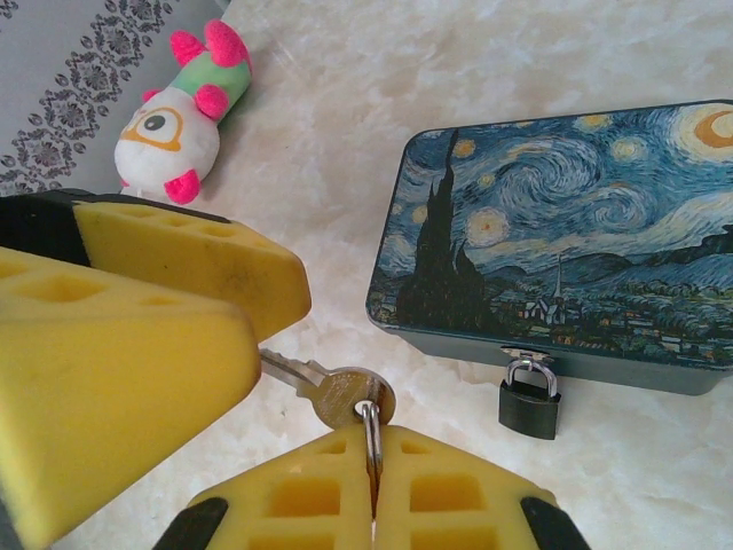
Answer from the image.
depth of the surface at (387, 290) Answer: 25.2 cm.
Camera-to-surface at (661, 348) range? Answer: 18.2 cm.
How far does the camera sit from the surface at (567, 314)? Answer: 20.3 cm.
Depth to the surface at (171, 62), please. Answer: 65.8 cm.
Tell me how far into the scene the surface at (298, 379) sits, measured from the camera. Answer: 9.8 cm.
For this image, is the camera closer to the surface at (331, 361) or not, when compared with the surface at (183, 391)? Reply YES or NO. Answer: NO.
Work out how far the surface at (567, 314) is from the surface at (331, 361). Answer: 18.4 cm.
how far between the surface at (171, 62) and the surface at (183, 391) Answer: 72.8 cm.
